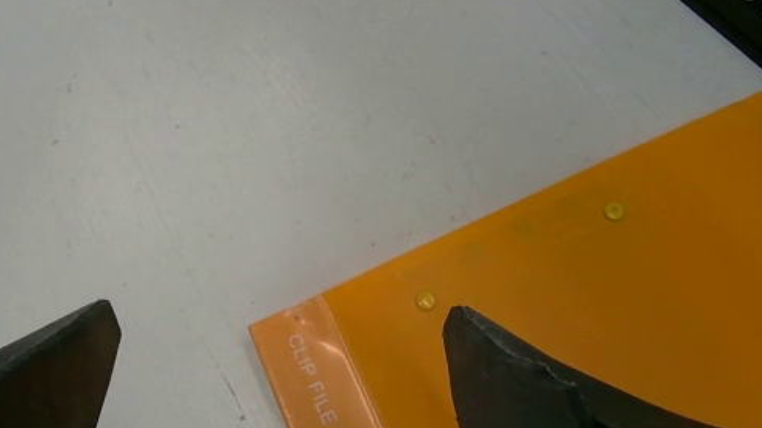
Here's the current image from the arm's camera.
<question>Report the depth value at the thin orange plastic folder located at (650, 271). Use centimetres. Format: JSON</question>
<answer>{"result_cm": 24.6}</answer>
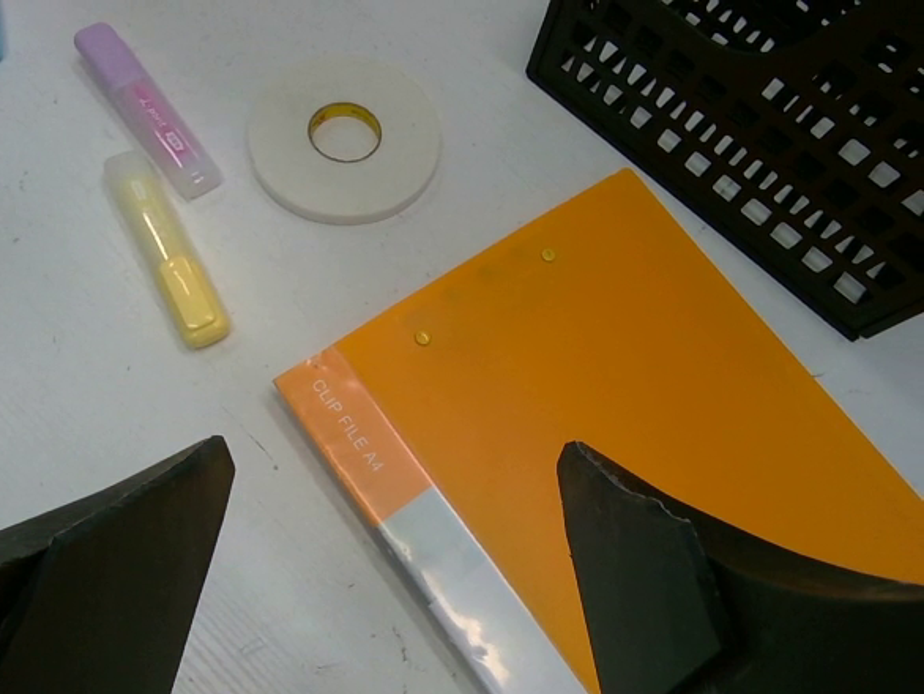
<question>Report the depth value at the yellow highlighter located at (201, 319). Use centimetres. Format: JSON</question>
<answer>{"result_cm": 30.3}</answer>
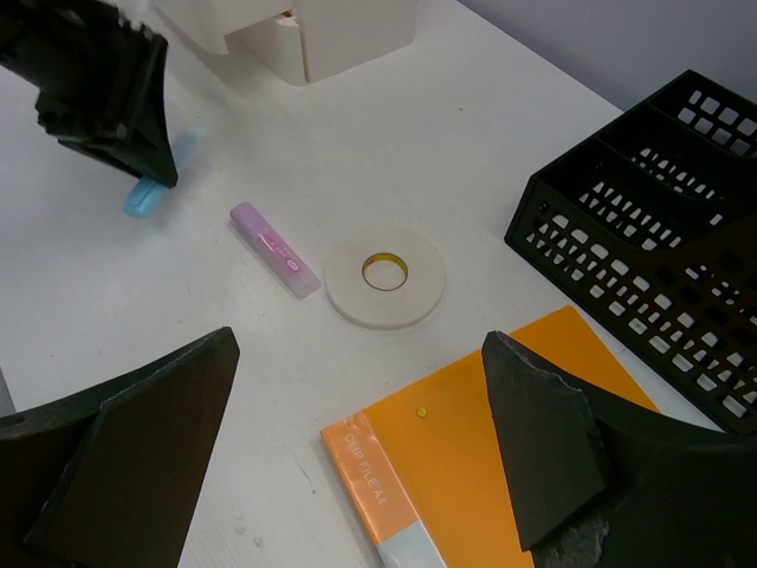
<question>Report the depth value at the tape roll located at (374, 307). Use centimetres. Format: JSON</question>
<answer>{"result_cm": 40.5}</answer>
